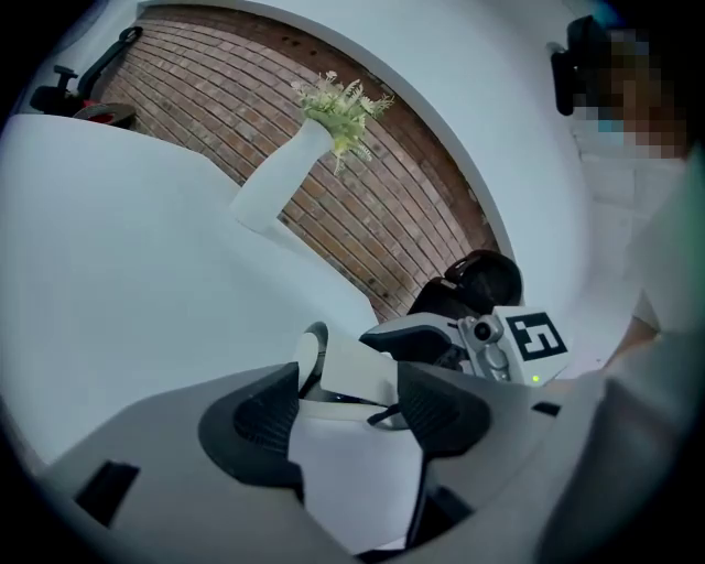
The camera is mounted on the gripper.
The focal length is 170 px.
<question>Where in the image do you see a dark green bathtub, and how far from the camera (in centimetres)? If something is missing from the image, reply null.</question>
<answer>null</answer>
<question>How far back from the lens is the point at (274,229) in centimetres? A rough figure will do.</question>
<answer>~40 cm</answer>
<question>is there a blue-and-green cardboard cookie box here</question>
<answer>Nope</answer>
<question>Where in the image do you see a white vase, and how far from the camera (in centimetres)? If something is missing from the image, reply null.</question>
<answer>(274,182), 27 cm</answer>
